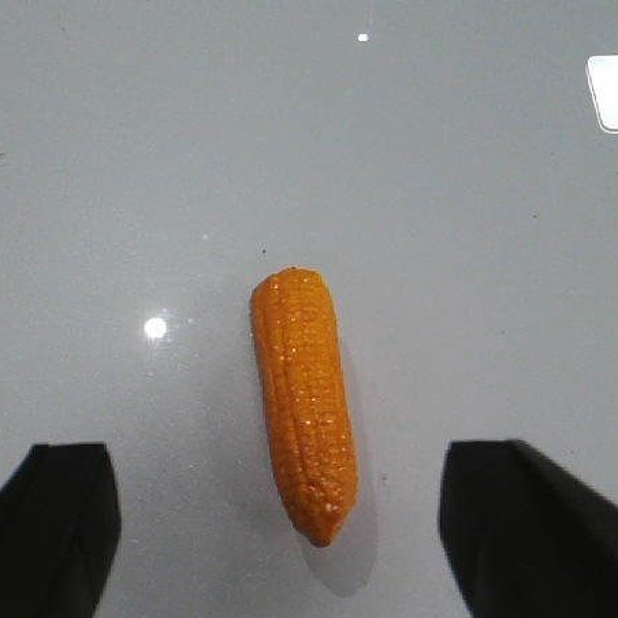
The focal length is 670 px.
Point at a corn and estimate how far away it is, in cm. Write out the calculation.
Location: (291, 306)
Endpoints: (286, 270), (326, 545)
Size in the image = √((326 - 286)² + (545 - 270)²) = 278 px
True size ≈ 13.5 cm
Depth = focal length · true size / size in the image = 670 · 13.5 / 278 = 32.5 cm
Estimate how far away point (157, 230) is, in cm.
41.5
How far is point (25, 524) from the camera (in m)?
0.090
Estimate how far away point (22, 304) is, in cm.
39.3
